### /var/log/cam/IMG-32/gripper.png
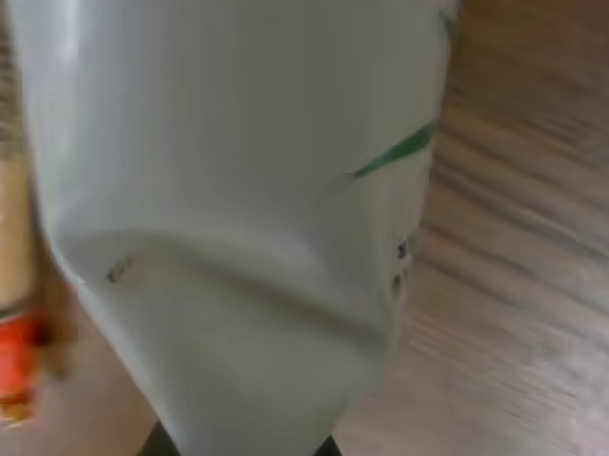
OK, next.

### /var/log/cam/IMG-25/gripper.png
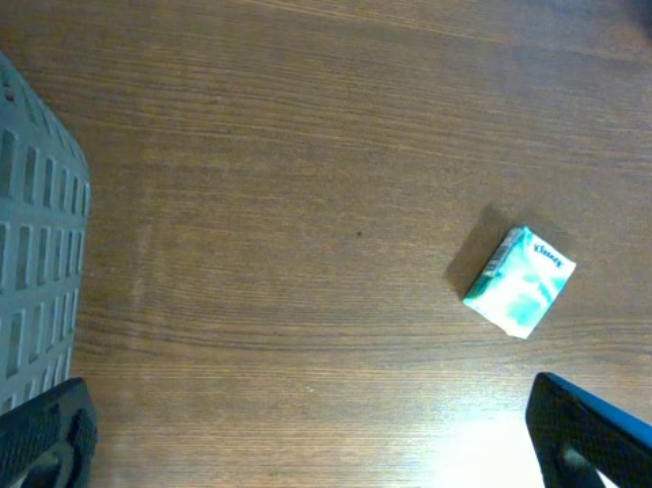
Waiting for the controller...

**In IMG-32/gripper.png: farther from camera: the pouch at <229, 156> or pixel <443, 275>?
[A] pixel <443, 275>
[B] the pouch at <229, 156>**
A

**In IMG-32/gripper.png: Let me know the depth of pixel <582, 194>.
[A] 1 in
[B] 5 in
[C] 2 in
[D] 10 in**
B

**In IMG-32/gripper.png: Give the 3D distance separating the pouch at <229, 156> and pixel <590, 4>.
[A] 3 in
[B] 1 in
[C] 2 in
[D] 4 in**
A

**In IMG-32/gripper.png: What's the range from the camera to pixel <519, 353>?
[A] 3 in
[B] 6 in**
B

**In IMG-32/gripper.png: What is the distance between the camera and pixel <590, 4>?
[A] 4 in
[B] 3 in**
A

